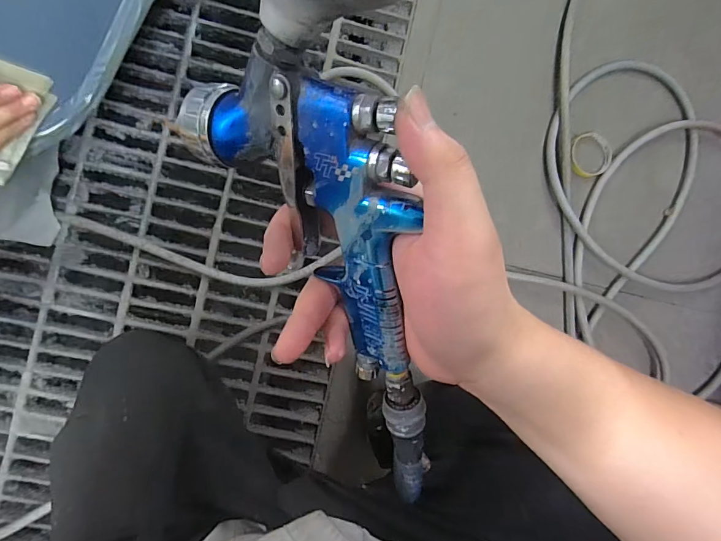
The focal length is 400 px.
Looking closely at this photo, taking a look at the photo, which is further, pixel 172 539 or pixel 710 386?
pixel 710 386

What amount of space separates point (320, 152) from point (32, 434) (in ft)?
2.903

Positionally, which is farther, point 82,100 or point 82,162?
point 82,162

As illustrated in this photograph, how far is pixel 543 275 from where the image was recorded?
833 mm

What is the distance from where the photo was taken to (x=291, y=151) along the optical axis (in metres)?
0.192

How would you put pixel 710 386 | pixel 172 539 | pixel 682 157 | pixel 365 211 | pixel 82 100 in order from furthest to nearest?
pixel 710 386 → pixel 682 157 → pixel 82 100 → pixel 172 539 → pixel 365 211

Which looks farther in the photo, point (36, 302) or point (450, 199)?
point (36, 302)

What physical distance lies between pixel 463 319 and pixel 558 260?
2.507 ft

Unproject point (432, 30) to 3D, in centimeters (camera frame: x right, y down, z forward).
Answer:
(13.6, -45.3, 75.9)

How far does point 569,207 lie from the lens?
81.6 centimetres

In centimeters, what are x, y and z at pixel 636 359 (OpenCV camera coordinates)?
(61.5, 19.9, 89.5)

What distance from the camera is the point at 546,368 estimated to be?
7.36 inches

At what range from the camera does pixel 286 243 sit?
0.719 ft

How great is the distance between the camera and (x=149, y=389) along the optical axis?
52.3 cm

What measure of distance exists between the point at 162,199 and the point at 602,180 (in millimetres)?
867

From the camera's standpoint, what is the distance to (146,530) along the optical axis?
39.4cm

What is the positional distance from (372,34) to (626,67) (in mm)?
504

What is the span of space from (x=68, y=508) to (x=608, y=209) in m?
1.065

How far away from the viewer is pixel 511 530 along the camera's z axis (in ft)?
0.934

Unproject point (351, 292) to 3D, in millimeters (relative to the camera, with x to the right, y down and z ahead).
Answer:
(-5, 12, 222)

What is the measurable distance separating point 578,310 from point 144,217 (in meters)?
0.874

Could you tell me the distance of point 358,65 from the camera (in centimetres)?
74.0

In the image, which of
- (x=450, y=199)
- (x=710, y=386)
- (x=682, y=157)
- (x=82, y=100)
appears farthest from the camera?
(x=710, y=386)
